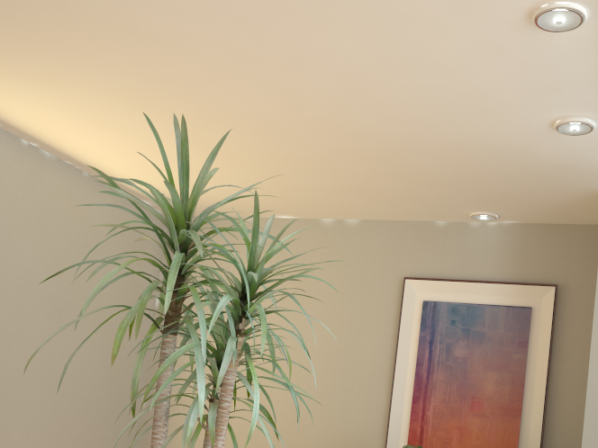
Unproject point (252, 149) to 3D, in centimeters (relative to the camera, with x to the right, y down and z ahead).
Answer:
(-33, -52, 580)

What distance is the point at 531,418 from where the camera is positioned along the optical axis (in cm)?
626

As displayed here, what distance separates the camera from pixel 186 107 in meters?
5.17

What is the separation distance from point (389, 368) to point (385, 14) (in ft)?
12.5

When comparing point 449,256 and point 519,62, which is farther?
point 449,256

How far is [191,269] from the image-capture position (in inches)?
97.3

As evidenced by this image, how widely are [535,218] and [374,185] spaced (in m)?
1.41

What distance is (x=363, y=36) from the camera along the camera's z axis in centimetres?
397

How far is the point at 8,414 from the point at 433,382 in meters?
3.45

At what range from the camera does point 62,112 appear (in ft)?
18.2

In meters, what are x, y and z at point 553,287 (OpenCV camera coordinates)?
(2.08, 0.52, 6.46)

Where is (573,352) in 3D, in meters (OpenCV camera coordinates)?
(2.22, 1.03, 6.31)

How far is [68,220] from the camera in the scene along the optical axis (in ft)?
22.1

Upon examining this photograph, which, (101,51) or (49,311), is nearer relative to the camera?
(101,51)

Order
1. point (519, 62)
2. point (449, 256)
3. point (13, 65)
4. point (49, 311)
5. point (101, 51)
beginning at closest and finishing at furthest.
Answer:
point (519, 62)
point (101, 51)
point (13, 65)
point (49, 311)
point (449, 256)

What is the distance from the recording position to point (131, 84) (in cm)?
491

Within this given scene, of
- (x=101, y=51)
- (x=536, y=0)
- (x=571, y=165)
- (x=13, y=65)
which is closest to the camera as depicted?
(x=536, y=0)

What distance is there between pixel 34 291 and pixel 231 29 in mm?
3229

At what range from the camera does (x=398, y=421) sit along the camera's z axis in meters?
6.65

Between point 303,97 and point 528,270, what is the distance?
2.87 metres

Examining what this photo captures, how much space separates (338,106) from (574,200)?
2204mm

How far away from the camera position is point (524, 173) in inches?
218

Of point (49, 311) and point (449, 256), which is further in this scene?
point (449, 256)
